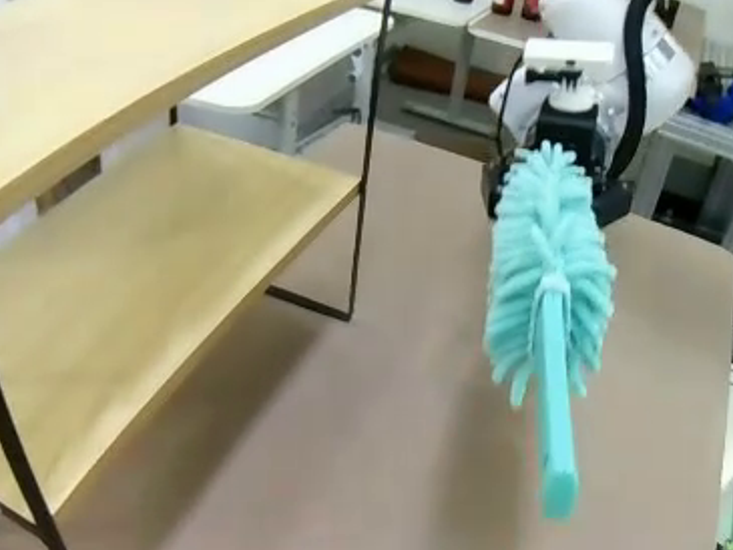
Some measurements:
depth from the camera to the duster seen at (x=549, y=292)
approx. 35.6 cm

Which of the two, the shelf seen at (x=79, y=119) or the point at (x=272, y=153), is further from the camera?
the point at (x=272, y=153)

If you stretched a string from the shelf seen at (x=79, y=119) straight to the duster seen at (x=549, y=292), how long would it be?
approx. 23.7 cm

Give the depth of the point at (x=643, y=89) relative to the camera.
approx. 66.9 cm

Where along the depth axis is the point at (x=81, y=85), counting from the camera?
approx. 32.9 cm

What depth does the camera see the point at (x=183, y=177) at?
approx. 61.5 cm

